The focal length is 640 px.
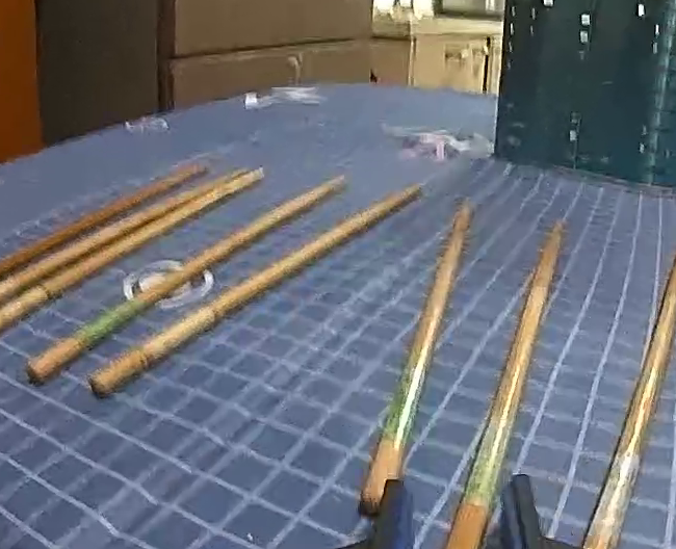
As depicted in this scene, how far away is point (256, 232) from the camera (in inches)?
11.55

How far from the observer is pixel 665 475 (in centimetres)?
13.8

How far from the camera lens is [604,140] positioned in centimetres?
39.4

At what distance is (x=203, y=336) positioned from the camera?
8.25 inches

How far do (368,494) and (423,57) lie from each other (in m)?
1.789

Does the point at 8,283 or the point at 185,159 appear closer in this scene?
the point at 8,283

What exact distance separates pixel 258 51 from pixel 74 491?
3.264 feet

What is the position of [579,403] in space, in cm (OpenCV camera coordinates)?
(6.8, 3.6, 16.9)

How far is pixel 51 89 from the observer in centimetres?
108.4

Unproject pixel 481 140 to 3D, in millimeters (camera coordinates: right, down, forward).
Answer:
(115, -111, 510)

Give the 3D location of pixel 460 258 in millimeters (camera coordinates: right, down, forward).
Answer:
(51, -7, 266)

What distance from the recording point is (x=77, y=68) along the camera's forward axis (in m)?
1.025

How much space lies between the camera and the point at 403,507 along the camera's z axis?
0.112 meters

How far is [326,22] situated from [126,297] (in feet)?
3.456

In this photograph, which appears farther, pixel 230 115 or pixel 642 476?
pixel 230 115

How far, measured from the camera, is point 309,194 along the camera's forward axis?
1.133ft

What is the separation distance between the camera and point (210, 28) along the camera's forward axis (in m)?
0.935

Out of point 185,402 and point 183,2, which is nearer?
point 185,402

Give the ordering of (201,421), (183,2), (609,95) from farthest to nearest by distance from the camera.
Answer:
(183,2) → (609,95) → (201,421)

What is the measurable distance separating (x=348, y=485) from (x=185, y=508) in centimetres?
3.8

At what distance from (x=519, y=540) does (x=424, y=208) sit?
24.9cm

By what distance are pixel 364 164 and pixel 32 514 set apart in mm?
330

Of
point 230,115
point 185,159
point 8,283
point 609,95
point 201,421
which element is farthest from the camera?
point 230,115
